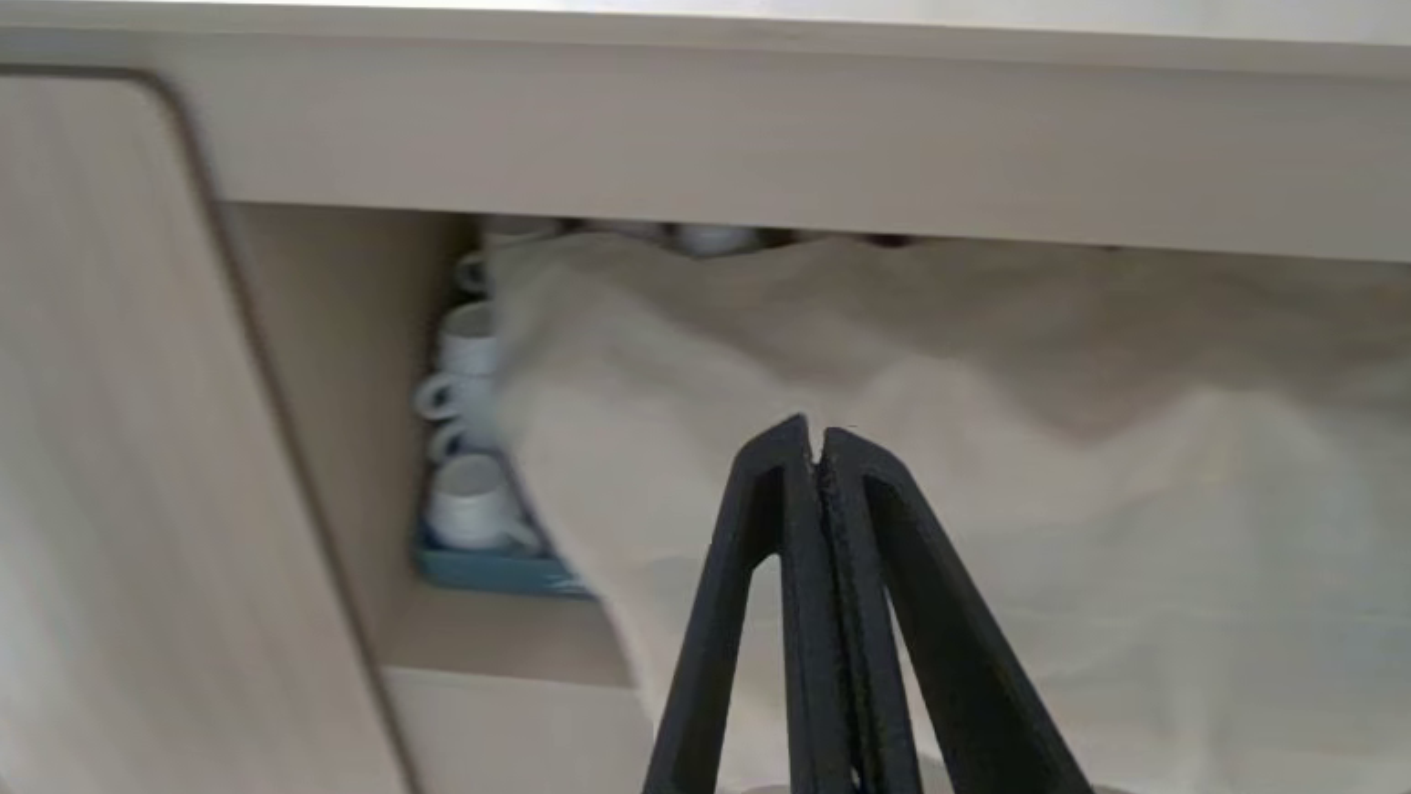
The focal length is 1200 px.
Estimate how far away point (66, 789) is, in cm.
106.4
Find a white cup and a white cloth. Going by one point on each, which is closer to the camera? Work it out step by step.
White cup: at (471, 493), depth ≈ 90.7 cm
White cloth: at (1194, 429), depth ≈ 76.5 cm
Depths: 76.5 < 90.7
Closer: white cloth
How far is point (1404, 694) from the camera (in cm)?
80.3
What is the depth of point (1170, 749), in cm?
81.6
